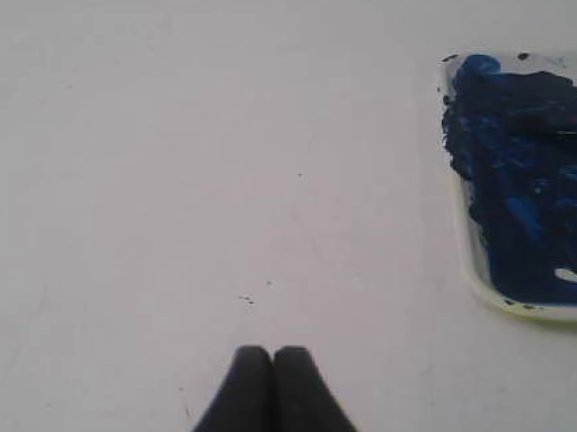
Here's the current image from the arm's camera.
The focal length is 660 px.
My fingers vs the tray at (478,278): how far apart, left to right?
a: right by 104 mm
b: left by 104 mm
a
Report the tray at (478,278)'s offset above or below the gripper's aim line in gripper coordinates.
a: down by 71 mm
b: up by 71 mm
a
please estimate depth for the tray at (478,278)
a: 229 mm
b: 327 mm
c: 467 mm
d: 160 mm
b
